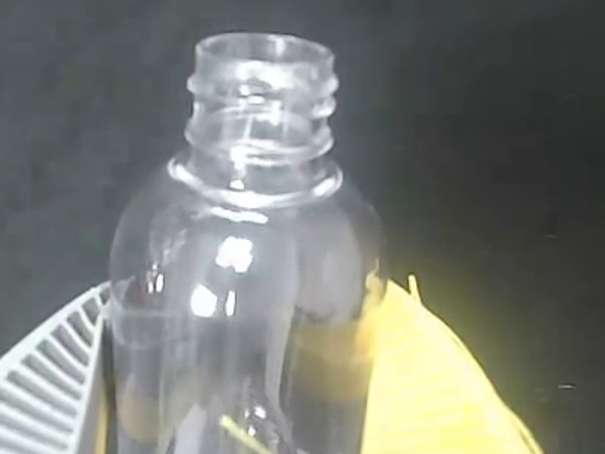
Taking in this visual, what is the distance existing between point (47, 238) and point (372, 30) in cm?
13.7

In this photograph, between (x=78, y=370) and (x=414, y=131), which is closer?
(x=78, y=370)

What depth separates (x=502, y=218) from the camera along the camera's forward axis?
242 mm

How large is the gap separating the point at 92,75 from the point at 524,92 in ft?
0.479

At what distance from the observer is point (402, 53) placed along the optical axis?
9.01 inches

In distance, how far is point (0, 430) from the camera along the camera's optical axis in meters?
0.091

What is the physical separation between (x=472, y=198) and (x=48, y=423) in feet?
0.583

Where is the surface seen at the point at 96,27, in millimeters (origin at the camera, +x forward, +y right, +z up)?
(227, -71, 68)

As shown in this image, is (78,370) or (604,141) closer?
(78,370)

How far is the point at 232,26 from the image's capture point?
0.227 meters

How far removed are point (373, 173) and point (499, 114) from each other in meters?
0.045

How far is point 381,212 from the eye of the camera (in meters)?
0.241

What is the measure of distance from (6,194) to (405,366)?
182 mm

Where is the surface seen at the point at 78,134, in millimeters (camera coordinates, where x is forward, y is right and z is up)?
(235, -79, 33)

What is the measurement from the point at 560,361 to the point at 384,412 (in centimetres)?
17.2

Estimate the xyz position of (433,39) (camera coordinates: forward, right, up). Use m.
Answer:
(0.228, 0.043, 0.062)

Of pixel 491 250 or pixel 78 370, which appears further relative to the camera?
pixel 491 250

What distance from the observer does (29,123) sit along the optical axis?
234 millimetres

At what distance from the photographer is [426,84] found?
23.1 cm

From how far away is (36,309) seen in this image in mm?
250

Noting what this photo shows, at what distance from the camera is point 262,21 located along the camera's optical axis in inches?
8.91
